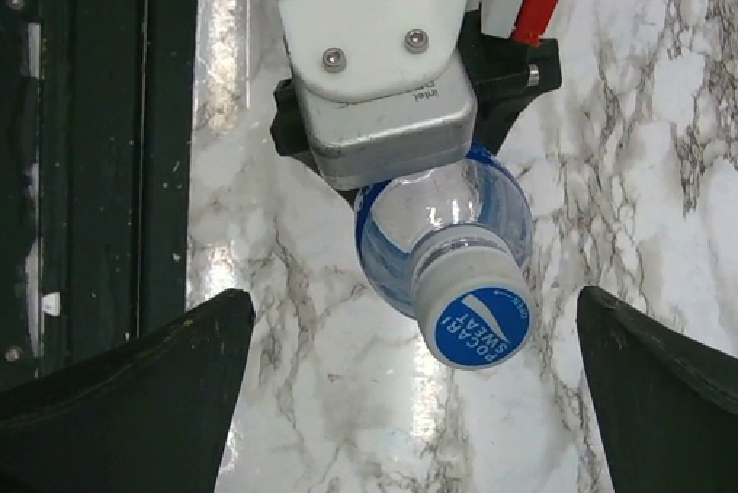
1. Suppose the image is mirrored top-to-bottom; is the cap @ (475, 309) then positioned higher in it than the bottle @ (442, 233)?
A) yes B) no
A
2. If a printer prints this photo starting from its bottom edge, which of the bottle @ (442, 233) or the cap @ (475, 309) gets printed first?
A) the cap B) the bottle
A
